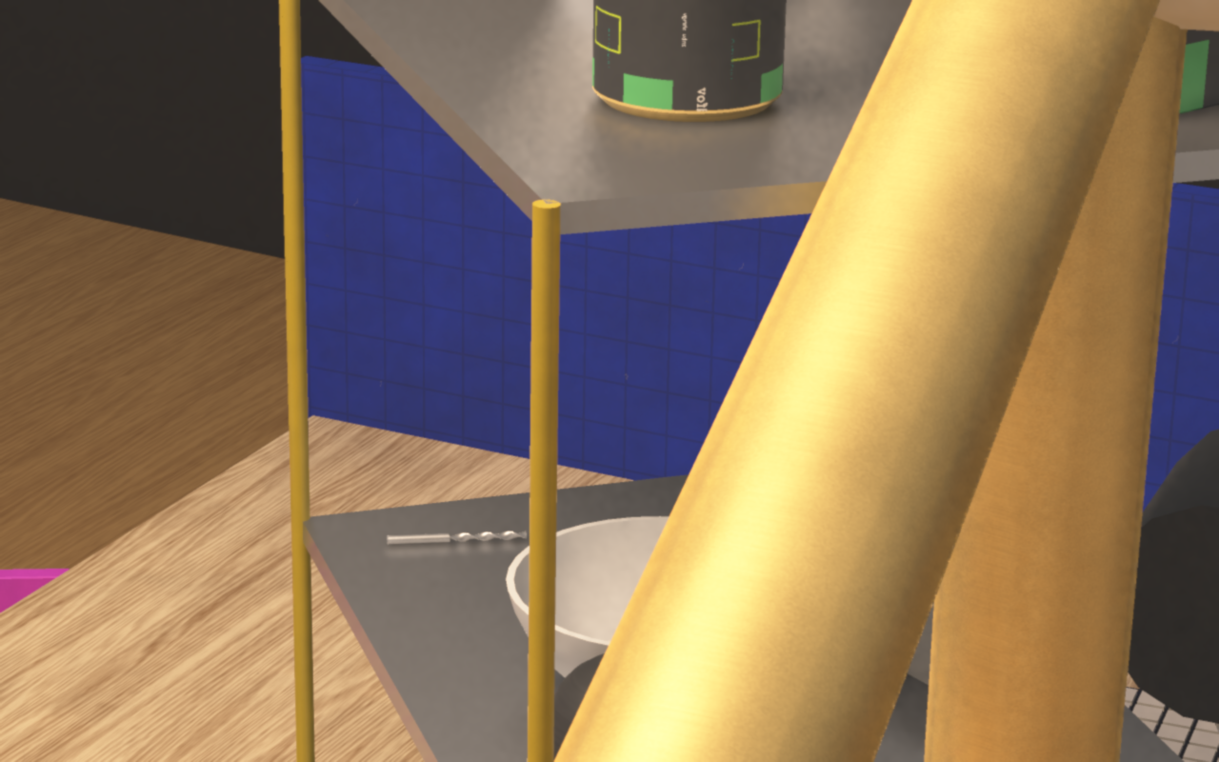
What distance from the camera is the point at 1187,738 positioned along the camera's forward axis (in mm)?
1696

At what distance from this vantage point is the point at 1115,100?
75.7 cm

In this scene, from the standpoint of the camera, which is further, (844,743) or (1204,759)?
(1204,759)

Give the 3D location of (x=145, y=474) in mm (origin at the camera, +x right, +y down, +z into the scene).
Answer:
(-616, 125, 3901)

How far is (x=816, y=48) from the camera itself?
108.9 centimetres

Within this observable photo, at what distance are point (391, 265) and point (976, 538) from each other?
125.2cm

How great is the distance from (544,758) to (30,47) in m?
4.077

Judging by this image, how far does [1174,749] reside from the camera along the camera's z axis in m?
1.678

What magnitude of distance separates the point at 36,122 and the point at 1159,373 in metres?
3.343

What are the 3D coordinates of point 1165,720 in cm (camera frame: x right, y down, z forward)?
(32.4, 19.8, 171.0)

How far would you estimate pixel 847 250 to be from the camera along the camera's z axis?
2.247 feet

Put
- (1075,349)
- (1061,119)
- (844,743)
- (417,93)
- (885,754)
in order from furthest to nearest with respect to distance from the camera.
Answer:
(885,754)
(417,93)
(1075,349)
(1061,119)
(844,743)

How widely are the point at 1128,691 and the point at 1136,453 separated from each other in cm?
89.0

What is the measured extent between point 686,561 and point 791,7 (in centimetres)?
56.0

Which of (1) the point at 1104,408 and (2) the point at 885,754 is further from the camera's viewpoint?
(2) the point at 885,754

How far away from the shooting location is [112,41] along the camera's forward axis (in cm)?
478.5

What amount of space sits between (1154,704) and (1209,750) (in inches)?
2.36

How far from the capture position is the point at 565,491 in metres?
1.362

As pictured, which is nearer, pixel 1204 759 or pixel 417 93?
pixel 417 93

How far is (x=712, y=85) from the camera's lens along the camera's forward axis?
38.78 inches

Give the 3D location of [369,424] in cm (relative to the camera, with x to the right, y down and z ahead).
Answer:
(-17.7, 3.2, 215.9)

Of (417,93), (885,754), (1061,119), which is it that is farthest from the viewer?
(885,754)

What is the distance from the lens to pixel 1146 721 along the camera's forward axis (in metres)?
1.709
